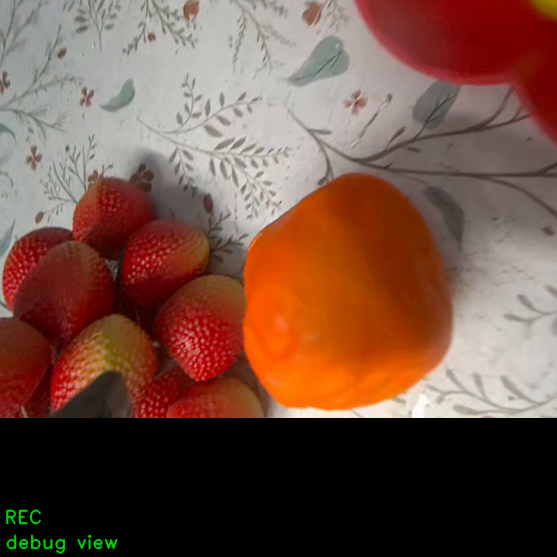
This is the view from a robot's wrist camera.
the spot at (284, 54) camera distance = 22.5 centimetres
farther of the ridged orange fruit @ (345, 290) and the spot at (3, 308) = the spot at (3, 308)
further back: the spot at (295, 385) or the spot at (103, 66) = the spot at (103, 66)
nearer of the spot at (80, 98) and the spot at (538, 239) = the spot at (538, 239)
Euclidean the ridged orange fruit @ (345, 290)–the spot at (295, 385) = 3.3 centimetres
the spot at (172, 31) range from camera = 26.4 centimetres
